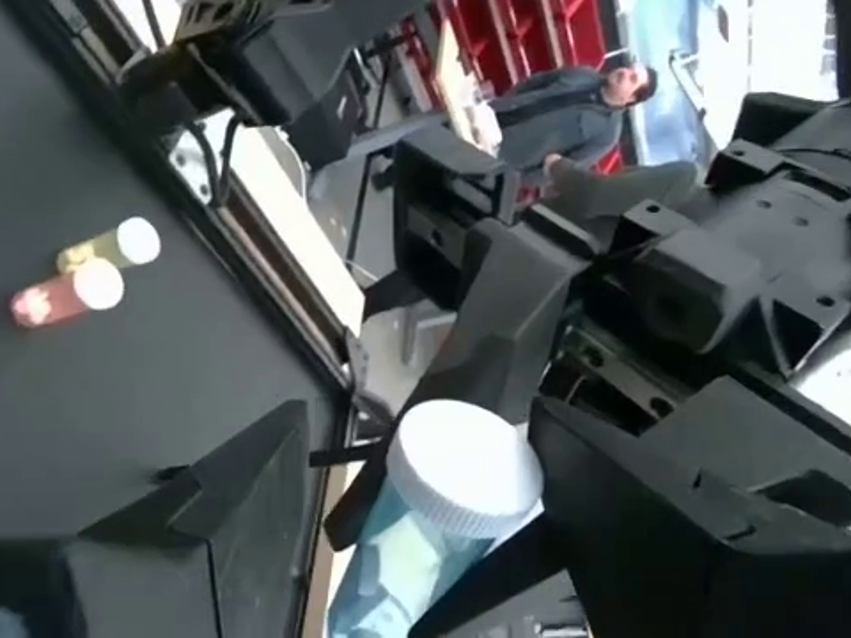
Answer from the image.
**Question:** In the image, to point at the bottle at column 403, row 530, up or down for the end effector?
**Answer:** down

**Question:** From this vantage point, how far off is the bottle at column 403, row 530, in meters? Digits only.
**Answer:** 0.097

